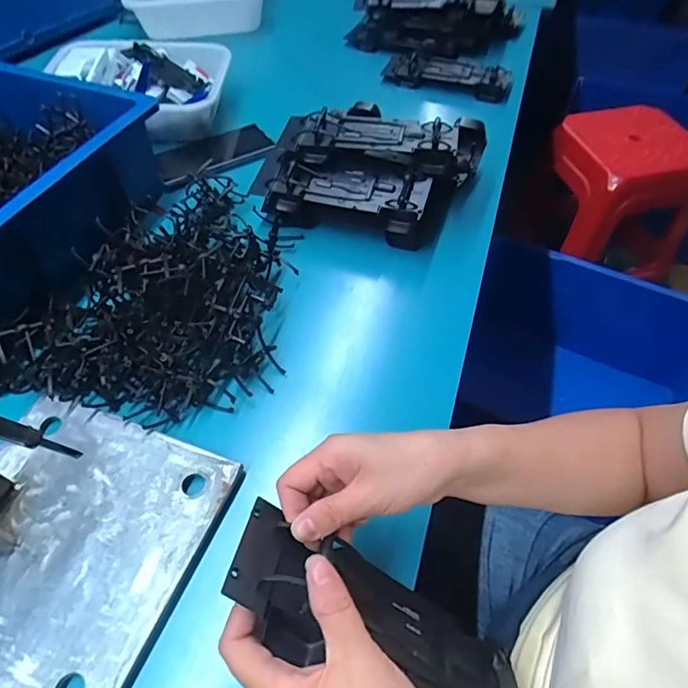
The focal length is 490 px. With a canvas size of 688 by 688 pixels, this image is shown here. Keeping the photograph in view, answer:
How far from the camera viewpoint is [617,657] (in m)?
0.217

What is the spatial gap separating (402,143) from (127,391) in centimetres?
36.1

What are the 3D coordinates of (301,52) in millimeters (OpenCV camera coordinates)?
(-76, -526, 882)

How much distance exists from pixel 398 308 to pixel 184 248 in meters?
0.221

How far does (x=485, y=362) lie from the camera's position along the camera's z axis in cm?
146.0

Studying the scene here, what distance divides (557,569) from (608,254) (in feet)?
3.820

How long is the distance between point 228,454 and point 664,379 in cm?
128.0

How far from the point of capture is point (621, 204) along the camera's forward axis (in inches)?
43.77

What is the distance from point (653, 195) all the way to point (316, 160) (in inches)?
35.92

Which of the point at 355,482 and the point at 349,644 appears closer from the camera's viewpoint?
the point at 349,644

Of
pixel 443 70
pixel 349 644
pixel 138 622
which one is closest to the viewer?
pixel 349 644

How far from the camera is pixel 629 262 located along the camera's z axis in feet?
4.618

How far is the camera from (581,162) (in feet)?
3.392

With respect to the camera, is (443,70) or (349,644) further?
(443,70)

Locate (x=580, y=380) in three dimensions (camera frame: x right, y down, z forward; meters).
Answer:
(0.666, 0.102, 1.377)

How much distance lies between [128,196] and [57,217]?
2.99 inches

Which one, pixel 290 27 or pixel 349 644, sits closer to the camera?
pixel 349 644

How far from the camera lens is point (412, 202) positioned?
49.1 cm

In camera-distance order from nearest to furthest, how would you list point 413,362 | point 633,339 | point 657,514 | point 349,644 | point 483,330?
point 349,644 < point 657,514 < point 413,362 < point 633,339 < point 483,330

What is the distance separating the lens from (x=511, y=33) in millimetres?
849

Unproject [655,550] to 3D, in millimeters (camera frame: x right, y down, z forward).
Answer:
(148, 98, 232)

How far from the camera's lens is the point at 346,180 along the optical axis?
518 mm

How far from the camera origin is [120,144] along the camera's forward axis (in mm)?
495
